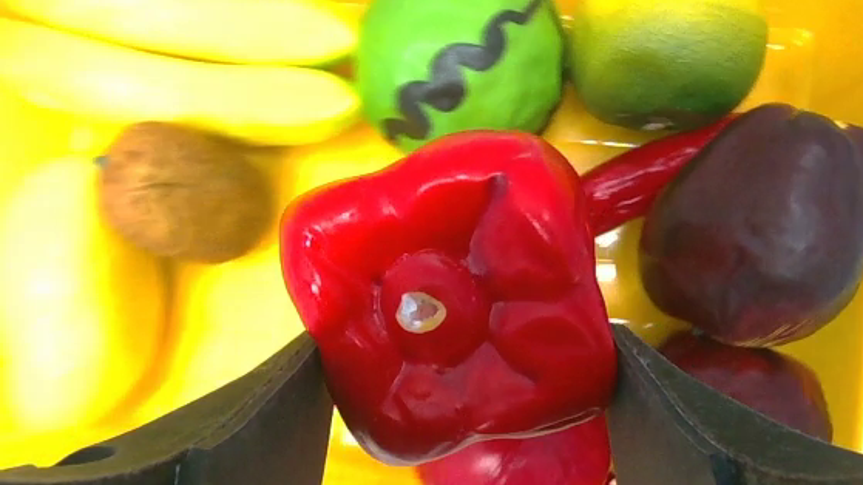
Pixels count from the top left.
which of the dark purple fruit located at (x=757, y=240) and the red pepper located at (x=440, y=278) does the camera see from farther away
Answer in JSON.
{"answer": "dark purple fruit"}
